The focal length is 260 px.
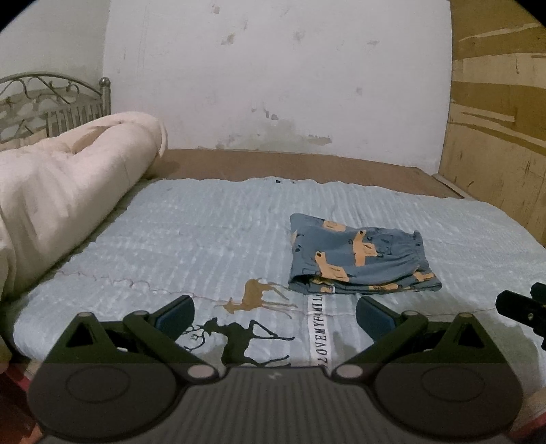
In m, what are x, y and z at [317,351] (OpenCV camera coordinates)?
(0.041, 0.113, 0.232)

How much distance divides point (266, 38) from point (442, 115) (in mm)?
1180

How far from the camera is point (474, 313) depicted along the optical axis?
10.42 inches

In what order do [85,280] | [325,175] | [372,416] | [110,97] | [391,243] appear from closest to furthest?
[372,416], [85,280], [391,243], [325,175], [110,97]

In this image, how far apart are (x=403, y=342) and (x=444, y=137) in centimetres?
173.4

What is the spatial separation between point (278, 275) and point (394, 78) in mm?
1463

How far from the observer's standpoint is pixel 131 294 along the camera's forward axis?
297mm

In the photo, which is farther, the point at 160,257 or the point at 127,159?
the point at 127,159

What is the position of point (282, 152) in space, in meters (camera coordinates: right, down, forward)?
(0.040, -0.496, 1.429)

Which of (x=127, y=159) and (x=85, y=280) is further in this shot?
(x=127, y=159)

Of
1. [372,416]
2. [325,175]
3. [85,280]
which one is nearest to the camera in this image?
[372,416]

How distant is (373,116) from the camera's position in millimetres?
1304

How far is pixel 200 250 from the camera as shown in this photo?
399 millimetres

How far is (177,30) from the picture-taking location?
1114mm

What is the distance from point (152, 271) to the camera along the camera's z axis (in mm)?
344

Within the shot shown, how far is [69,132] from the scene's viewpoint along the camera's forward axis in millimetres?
688

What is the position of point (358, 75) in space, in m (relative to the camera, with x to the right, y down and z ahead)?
(0.477, -0.932, 1.198)

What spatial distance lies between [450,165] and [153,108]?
191.6cm

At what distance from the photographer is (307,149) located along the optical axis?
1.442 m

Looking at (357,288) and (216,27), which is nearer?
(357,288)

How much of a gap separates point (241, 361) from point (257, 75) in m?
1.477

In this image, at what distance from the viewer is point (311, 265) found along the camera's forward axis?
33.1 cm

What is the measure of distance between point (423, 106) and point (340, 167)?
0.763 m
